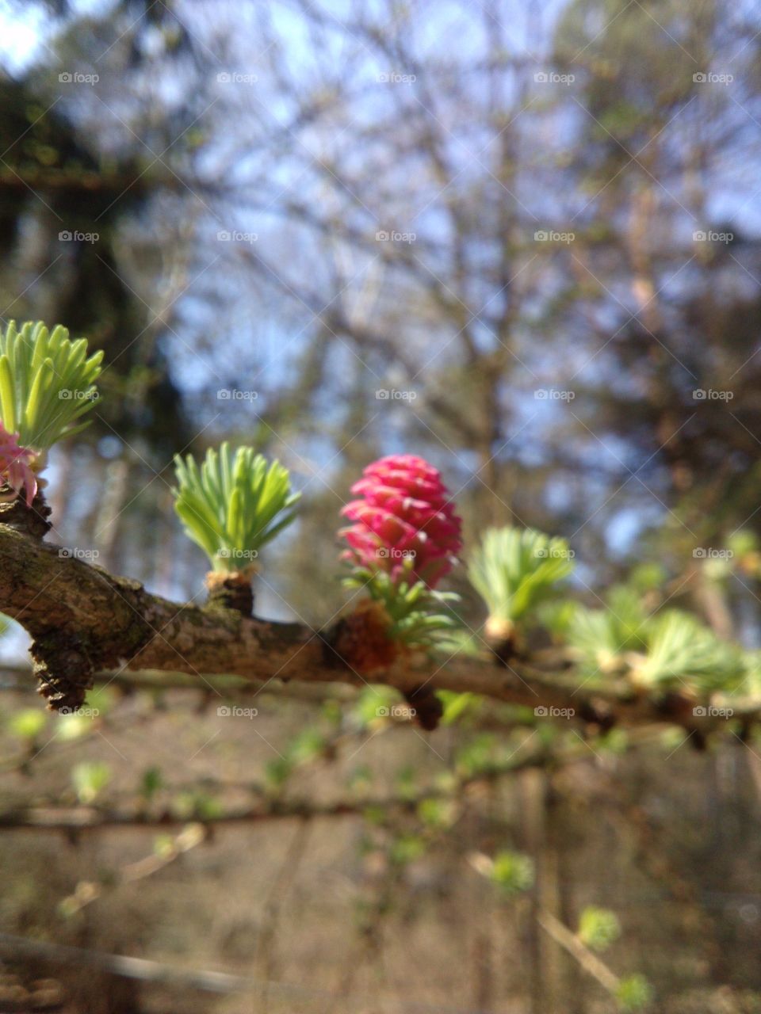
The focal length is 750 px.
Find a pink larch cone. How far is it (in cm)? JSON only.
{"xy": [403, 520], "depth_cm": 7.9}
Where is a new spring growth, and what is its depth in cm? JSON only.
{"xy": [232, 504], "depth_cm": 7.2}
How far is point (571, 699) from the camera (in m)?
0.101
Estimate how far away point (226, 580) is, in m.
0.072
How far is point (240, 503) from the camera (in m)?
0.072
